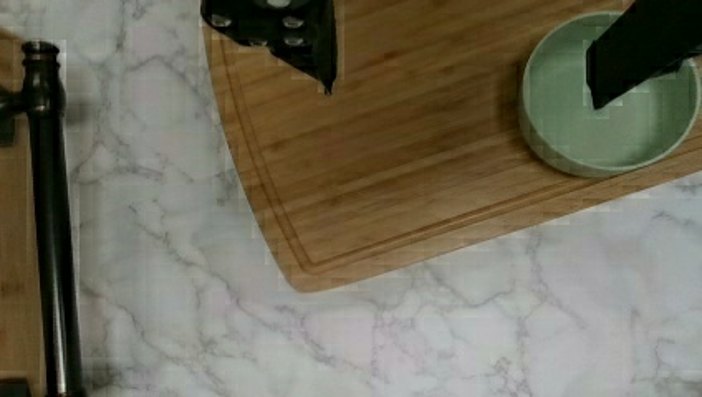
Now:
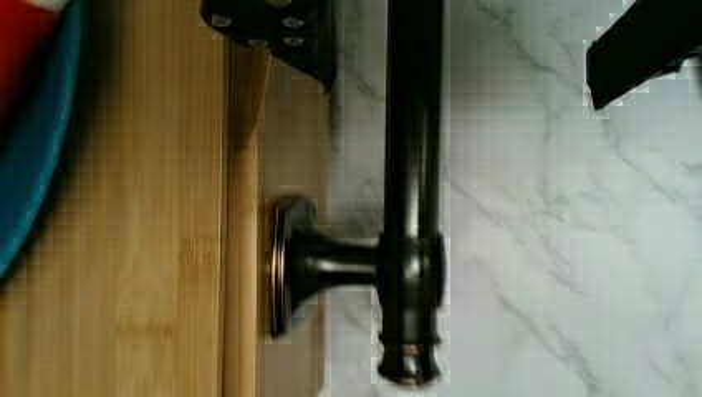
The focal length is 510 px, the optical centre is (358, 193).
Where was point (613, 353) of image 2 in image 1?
out of view
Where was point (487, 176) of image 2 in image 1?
[167, 333]
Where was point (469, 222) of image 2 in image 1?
[160, 366]
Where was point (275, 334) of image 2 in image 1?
out of view
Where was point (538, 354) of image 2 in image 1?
out of view
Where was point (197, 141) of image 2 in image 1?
out of view
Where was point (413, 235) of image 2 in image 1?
[61, 394]
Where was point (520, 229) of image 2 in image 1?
[191, 364]
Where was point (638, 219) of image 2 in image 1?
[256, 345]
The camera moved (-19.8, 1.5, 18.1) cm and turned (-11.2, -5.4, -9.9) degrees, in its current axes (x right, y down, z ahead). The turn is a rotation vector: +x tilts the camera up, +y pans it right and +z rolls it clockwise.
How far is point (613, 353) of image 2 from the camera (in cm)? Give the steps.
Match in image 1: out of view, so can't triangulate
Depth by eye ≈ 26.4 cm
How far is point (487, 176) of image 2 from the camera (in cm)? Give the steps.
Match in image 1: (167, 333)
Lens distortion: small
Corrected for the turn = (167, 333) rotated by (11.2, 5.4, 9.9) degrees = (213, 199)
Parallax in x = 213 − 487 = -274 px
Pixels from centre = 213 − 358 = -145 px
Depth = (focal length × move right − pixels from centre × move ahead) / parallax = (510 × (-19.8) − (-145) × 18.1) / (-274) = (-10098 − (-2624.5)) / (-274) = -7473.5 / (-274) = 27.3 cm
